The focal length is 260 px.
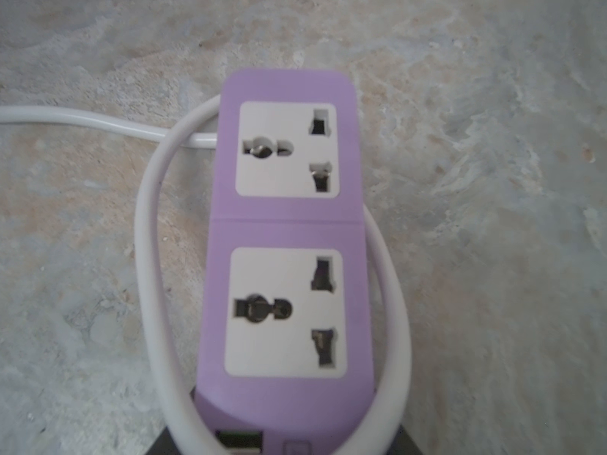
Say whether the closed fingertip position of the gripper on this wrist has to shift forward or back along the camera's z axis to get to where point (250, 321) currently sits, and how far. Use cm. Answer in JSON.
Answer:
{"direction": "back", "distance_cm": 2.3}

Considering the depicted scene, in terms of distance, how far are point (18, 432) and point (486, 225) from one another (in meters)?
0.222

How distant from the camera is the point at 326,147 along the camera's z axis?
8.9cm

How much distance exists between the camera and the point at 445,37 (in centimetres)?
18.3

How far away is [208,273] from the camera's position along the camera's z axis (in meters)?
0.071

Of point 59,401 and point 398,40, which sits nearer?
point 59,401

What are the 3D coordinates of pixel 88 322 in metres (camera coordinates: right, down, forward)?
(-0.093, 0.038, 0.100)

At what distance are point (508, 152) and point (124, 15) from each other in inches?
9.72

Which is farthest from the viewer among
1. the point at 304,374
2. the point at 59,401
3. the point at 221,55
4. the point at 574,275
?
the point at 221,55

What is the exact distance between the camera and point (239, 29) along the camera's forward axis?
0.168 m

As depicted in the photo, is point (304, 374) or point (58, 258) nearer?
point (304, 374)

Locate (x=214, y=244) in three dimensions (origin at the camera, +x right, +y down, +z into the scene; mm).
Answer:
(-27, 5, 74)

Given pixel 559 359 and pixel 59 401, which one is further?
pixel 559 359

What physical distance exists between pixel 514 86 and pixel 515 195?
7.3 cm

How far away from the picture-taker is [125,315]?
103 mm

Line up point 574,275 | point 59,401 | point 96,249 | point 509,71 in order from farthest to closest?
point 509,71 > point 574,275 > point 96,249 > point 59,401

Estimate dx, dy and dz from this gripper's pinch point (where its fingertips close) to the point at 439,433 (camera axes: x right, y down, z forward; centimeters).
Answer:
(6.2, 2.2, 1.1)

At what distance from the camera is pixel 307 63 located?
0.163 metres

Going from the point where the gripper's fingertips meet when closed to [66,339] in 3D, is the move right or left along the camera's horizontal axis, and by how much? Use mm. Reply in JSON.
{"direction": "left", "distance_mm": 93}

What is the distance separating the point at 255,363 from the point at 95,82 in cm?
17.4

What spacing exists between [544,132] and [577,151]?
0.019m

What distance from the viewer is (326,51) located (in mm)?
168

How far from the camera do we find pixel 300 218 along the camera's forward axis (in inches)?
3.14

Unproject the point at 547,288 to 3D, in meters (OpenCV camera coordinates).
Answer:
(0.116, 0.028, 0.131)

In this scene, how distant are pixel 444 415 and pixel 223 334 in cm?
9.9

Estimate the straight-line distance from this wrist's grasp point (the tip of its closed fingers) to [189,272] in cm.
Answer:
6.1

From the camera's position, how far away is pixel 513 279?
0.131 metres
